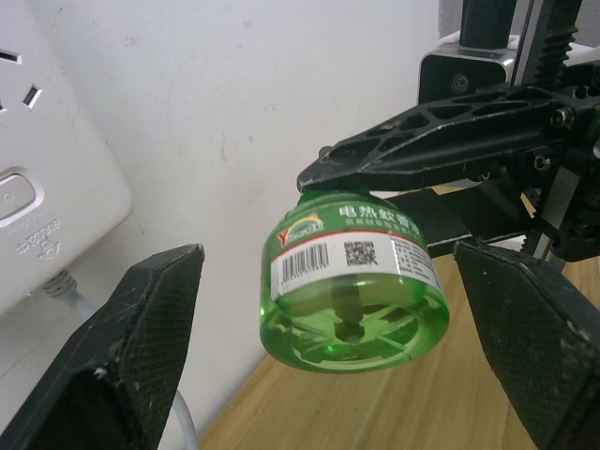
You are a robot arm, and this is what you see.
Of the two, the small green translucent liquid bottle @ [353, 290] and the surface at [519, 225], the farther is the surface at [519, 225].
Depth-wise, the surface at [337, 412] exceeds the surface at [544, 137] by 207 mm.
The depth at the surface at [353, 418] is 307 mm.
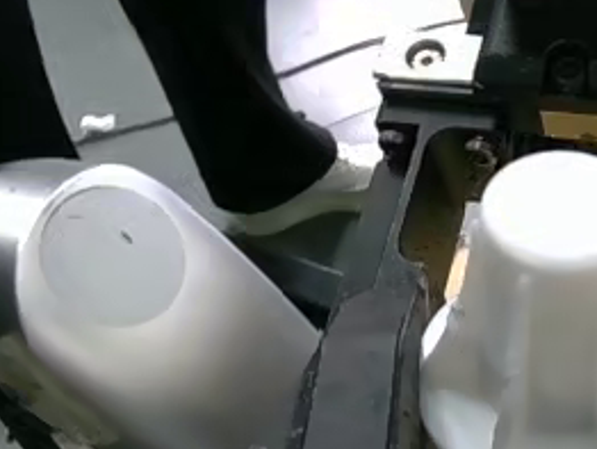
Of the two, the surface at [110, 317] and the white ribbed cap @ [554, 402], the farther is the surface at [110, 317].
Depth-wise, the surface at [260, 235] exceeds the surface at [367, 445] by 1039 mm.
The depth at the surface at [383, 447] is 68 mm.
